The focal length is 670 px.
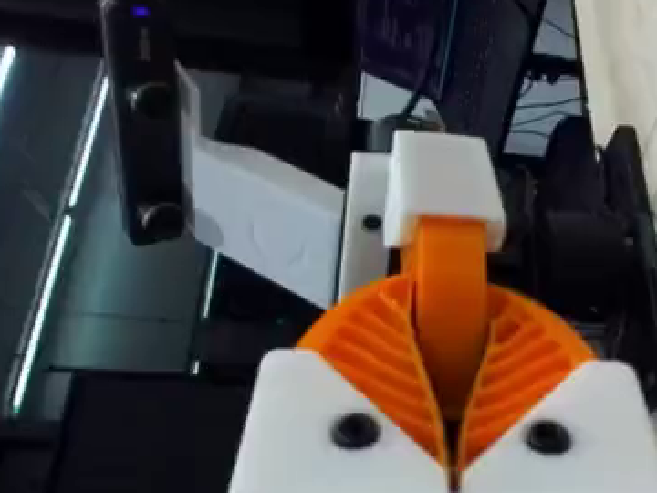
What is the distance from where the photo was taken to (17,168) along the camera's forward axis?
3042mm

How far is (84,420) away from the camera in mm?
1799

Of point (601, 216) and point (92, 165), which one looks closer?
point (601, 216)

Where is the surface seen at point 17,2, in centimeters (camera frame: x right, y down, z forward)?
(-128.2, -102.3, 304.9)

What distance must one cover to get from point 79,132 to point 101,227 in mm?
423

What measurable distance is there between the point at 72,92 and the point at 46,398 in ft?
4.38

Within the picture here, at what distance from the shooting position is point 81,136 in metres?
3.12

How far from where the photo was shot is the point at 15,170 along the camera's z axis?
304.0 cm

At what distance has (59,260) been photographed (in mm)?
2949

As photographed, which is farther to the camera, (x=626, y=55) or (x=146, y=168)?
(x=626, y=55)

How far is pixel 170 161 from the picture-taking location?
1.097 ft

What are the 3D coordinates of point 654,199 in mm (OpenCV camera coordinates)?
(209, -30, 404)

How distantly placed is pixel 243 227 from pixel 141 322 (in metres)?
2.81

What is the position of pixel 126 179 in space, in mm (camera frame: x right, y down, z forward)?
(-94, -32, 339)

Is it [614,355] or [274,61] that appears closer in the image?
[614,355]

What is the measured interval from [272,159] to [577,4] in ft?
1.40

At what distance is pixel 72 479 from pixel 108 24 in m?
1.67

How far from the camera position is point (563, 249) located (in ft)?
1.29

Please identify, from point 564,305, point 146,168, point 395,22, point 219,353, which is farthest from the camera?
point 219,353

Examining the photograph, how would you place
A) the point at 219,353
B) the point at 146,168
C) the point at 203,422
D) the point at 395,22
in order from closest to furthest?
the point at 146,168 < the point at 395,22 < the point at 203,422 < the point at 219,353

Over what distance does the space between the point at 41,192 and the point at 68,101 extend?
0.44 meters

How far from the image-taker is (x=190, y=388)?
1866 mm

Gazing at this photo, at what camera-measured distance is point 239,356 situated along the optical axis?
3030mm
